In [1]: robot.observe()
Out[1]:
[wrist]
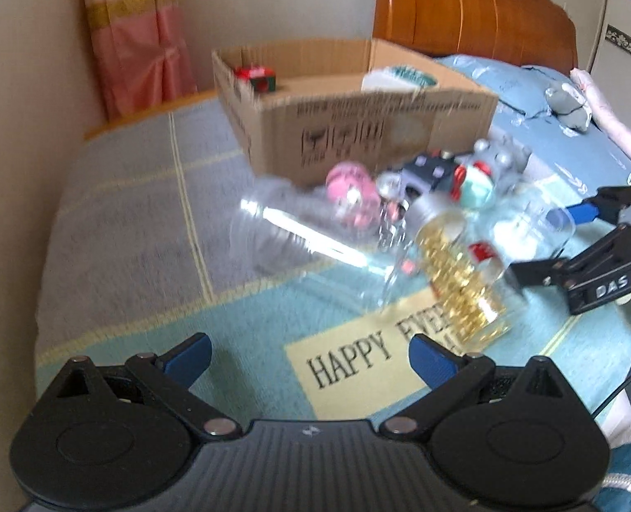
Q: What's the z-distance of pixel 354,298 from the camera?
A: 7.0 inches.
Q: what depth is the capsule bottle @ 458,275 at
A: 6.0 inches.
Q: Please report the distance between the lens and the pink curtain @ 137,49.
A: 19.2 inches.
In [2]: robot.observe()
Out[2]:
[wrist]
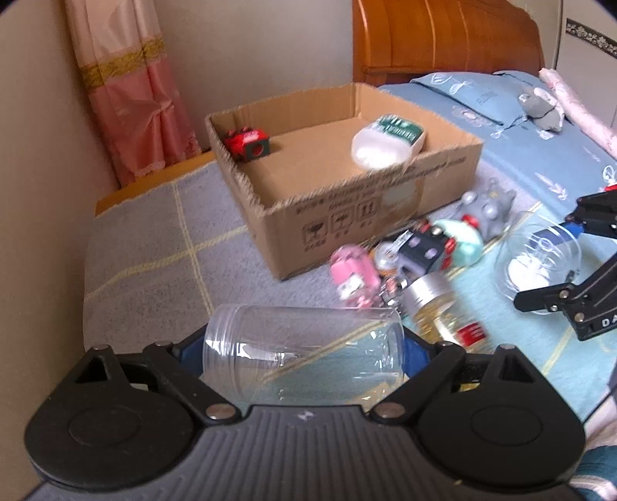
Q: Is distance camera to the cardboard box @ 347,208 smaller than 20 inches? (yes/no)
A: Yes.
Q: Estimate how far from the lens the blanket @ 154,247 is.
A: 10.9 inches.
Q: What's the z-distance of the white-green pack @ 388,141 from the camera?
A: 11.1 inches.
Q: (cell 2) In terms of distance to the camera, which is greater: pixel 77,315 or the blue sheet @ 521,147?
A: The blue sheet @ 521,147.
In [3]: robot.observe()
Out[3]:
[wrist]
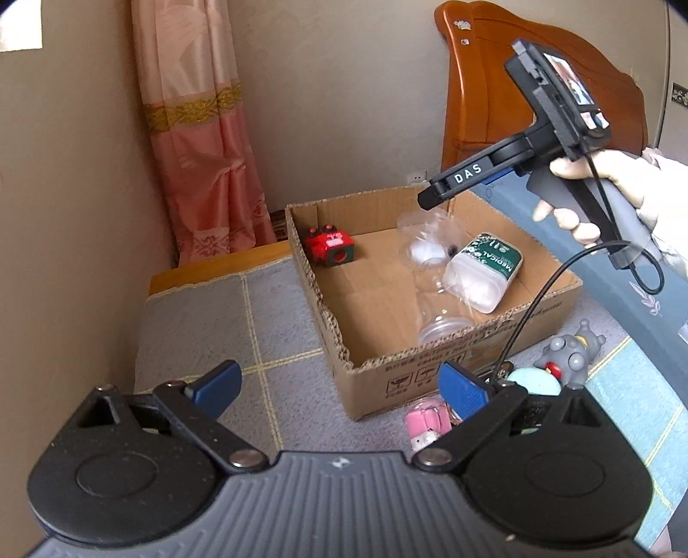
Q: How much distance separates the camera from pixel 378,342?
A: 11.4 inches.
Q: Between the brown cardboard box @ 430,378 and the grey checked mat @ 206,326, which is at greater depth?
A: The grey checked mat.
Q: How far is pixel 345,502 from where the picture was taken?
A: 1.9 inches.
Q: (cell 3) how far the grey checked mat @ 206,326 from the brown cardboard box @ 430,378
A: 9.2 inches.
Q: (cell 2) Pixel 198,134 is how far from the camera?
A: 37.6 inches.
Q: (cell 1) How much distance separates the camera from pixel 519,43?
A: 39.5 inches.
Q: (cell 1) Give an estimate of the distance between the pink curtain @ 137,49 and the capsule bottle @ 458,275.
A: 29.8 inches.
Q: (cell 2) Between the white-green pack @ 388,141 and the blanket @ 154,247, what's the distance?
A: 10.8 inches.
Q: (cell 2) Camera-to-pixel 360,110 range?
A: 16.8 inches.
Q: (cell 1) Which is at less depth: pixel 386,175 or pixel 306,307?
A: Pixel 306,307.
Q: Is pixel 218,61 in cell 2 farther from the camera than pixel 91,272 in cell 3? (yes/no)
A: Yes.
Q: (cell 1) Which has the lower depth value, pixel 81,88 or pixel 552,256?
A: Pixel 552,256.
